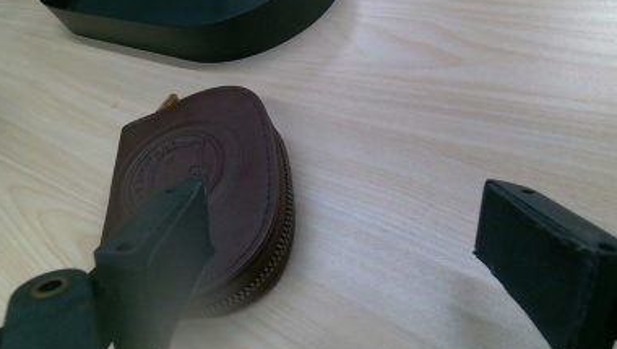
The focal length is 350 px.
Estimate depth: the surface at (424, 142). Tell me briefly. -> It's about 16.5 cm away.
depth of the surface at (268, 153)
Tell me briefly. -> About 15.1 cm from the camera.
Which is closer: the surface at (200, 18), the surface at (245, 140)? Tell me briefly. -> The nearer one is the surface at (245, 140).
Say which is more distant from the camera: the surface at (208, 73) or the surface at (528, 47). Tell me briefly. -> The surface at (208, 73) sits farther back.
